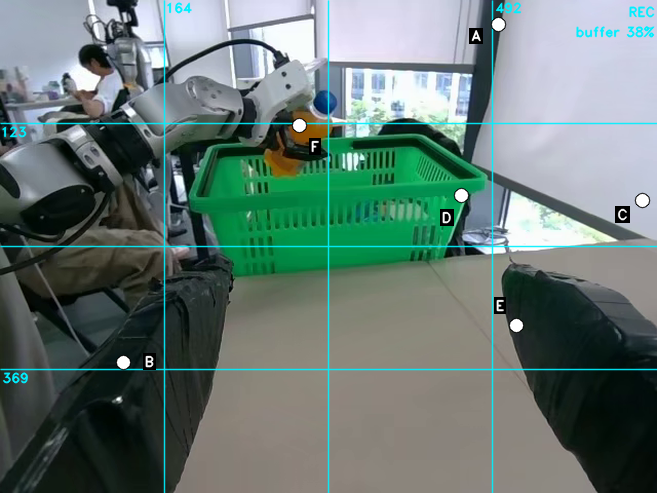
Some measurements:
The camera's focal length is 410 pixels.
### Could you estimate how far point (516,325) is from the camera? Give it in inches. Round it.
Point (516,325) sits about 4 inches away.

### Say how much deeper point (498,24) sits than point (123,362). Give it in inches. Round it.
Around 38 inches, I think.

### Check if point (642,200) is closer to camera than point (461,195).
Nope.

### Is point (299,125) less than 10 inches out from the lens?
Nope.

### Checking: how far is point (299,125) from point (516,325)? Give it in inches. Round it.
The distance is about 18 inches.

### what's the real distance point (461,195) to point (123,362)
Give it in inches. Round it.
Around 21 inches, point to point.

